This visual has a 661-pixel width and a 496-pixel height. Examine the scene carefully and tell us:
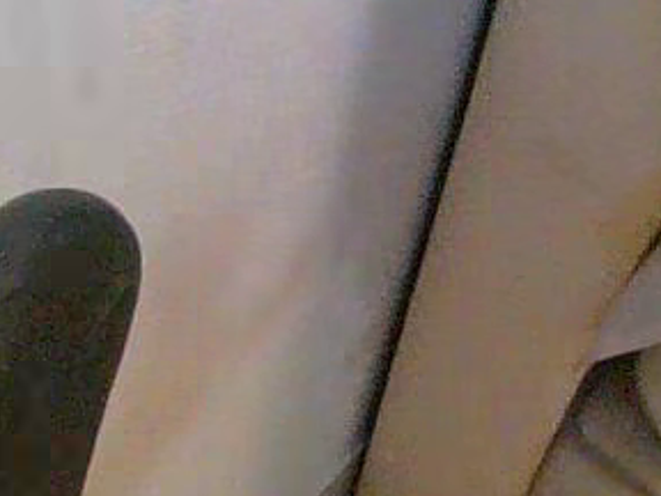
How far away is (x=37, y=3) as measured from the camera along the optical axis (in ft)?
0.922

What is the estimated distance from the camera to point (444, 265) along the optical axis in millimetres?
654

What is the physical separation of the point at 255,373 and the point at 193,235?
171 mm

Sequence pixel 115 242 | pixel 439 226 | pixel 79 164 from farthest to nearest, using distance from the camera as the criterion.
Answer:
1. pixel 439 226
2. pixel 79 164
3. pixel 115 242

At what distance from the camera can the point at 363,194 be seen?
55.3 cm

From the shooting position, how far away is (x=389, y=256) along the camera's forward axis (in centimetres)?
64.5

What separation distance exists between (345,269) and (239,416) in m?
0.115

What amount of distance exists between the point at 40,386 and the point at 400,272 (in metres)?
0.617

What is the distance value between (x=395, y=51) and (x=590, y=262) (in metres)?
0.183

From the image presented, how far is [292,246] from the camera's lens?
0.515 meters

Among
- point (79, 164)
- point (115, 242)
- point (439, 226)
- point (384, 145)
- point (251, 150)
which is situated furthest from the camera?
point (439, 226)

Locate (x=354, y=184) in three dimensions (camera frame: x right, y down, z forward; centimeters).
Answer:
(1.4, -3.6, 53.6)

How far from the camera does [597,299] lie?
22.63 inches

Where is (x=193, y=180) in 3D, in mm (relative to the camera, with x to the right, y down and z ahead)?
(-58, -29, 405)

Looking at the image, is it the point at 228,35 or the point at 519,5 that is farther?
the point at 519,5

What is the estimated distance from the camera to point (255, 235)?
0.478 m

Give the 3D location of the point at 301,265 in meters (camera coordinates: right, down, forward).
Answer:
(-0.016, 0.010, 0.540)

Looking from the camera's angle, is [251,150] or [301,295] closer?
[251,150]

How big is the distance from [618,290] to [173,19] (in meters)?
0.339

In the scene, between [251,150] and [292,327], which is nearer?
[251,150]

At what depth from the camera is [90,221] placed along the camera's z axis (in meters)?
0.093

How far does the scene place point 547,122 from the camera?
0.527 meters
